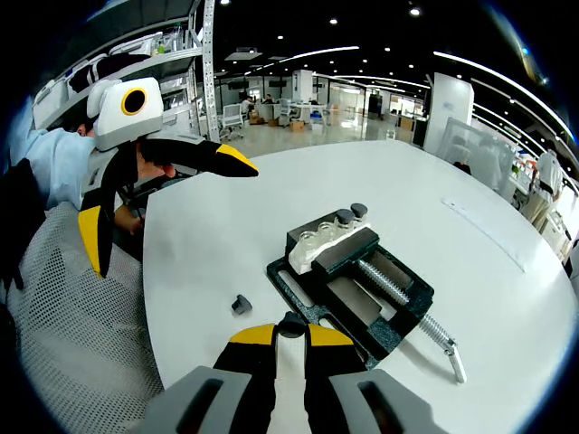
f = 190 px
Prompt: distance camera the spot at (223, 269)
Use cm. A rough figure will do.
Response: 21cm.

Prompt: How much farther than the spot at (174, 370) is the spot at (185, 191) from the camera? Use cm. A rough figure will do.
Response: 26cm.

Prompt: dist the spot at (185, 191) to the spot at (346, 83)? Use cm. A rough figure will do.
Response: 646cm.

